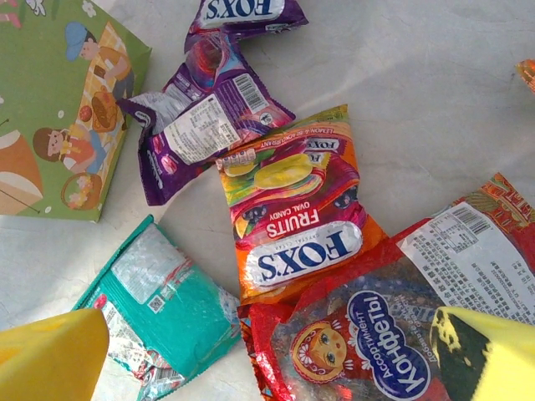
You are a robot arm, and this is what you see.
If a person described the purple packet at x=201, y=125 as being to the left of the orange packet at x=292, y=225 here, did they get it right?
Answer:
Yes
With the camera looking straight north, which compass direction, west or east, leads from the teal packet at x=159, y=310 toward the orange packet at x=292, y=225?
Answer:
East
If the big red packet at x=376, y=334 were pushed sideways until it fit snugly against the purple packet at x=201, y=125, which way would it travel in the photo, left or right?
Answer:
Left
